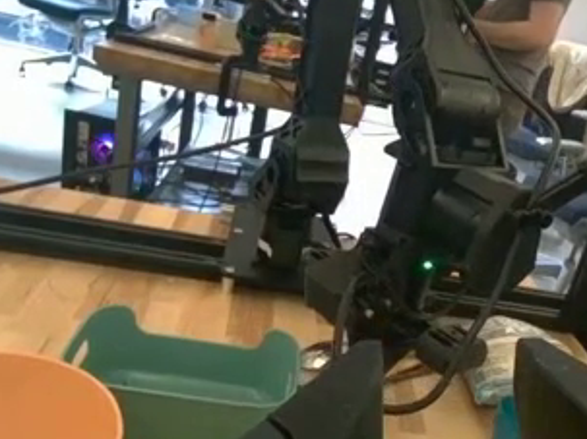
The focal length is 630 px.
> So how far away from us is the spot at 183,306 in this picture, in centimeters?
About 63.6 cm
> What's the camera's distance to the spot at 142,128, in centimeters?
About 204.8 cm
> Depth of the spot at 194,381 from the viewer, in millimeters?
About 512 mm
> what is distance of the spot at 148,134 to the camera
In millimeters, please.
About 2217 mm
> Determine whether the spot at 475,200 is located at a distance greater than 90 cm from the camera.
No
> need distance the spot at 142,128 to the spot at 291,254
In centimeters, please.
About 146.7 cm
